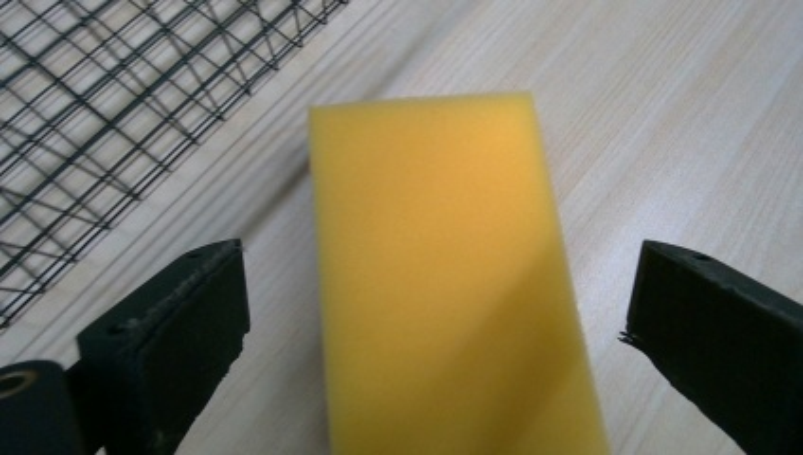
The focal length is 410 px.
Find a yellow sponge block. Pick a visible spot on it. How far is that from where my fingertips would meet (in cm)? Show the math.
Where the fingertips would meet: at (436, 255), depth ≈ 11.4 cm
Yellow sponge block: at (459, 374), depth ≈ 10.4 cm
Ahead = object depth − fingertip depth = 10.4 − 11.4 = -1.0 cm
Right of the fingertips ≈ 0.5 cm
Down from the fingertips ≈ 3.0 cm
Total distance = √(ahead² + right² + down²) = √((-1.0)² + 0.5² + 3.0²) = 3.2 cm
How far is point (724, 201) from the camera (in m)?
0.156
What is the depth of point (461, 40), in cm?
16.3
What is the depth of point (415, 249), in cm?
11.1
